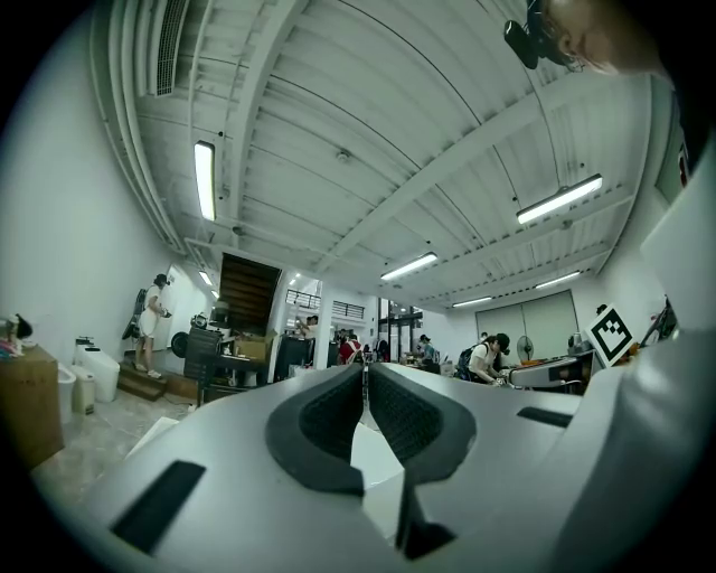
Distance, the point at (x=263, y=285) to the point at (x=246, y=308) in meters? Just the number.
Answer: 0.78
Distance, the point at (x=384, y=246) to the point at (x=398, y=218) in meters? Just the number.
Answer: 0.67
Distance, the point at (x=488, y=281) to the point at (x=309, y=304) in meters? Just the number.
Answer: 4.44
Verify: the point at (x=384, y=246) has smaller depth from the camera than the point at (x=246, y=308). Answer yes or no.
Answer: Yes.
